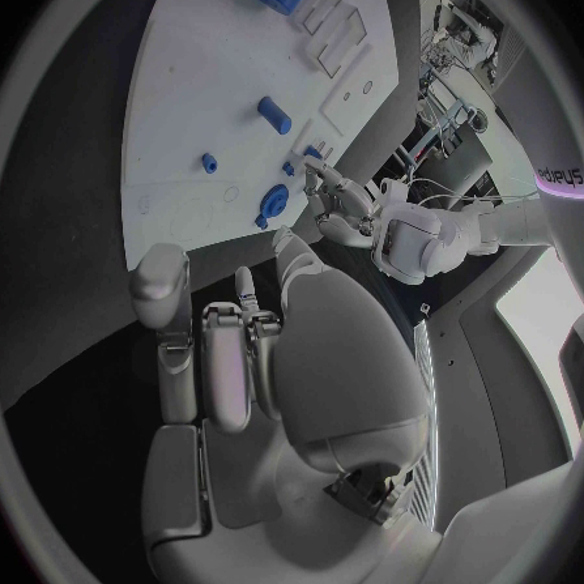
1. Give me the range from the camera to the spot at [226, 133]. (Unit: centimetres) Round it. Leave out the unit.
14
